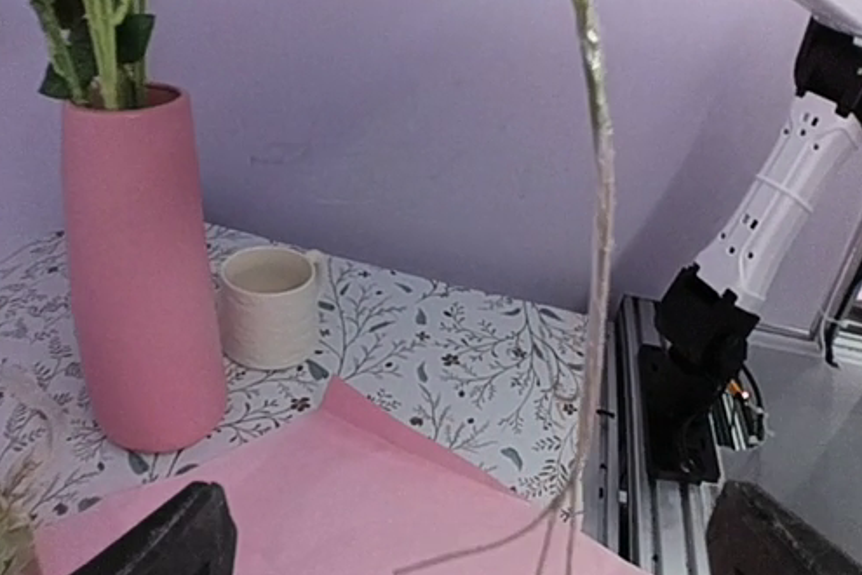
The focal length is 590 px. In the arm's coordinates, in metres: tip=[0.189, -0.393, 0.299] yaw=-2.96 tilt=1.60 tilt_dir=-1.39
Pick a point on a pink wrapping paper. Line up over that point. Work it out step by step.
Pink wrapping paper: at (342, 499)
Where the gripper would land: below the picture
Error right in the picture ≈ -0.050 m
Error up in the picture ≈ 0.224 m
Picture right, in the arm's axes = (cos(yaw), sin(yaw)) = (cos(-2.96), sin(-2.96)) = (-0.984, -0.181)
Picture up, in the arm's axes = (-sin(yaw), cos(yaw)) = (0.181, -0.984)
Move = error right × picture right + error up × picture up = -0.050 × (-0.984, -0.181) + 0.224 × (0.181, -0.984) = (0.090, -0.211) m
New position = tip + move = (0.189, -0.393) + (0.090, -0.211) = (0.279, -0.604) m
Length of the move = √(0.090² + (-0.211)²) = 0.229 m
Already lined up (within 0.02 m)? 0.229 ≥ 0.02, so no
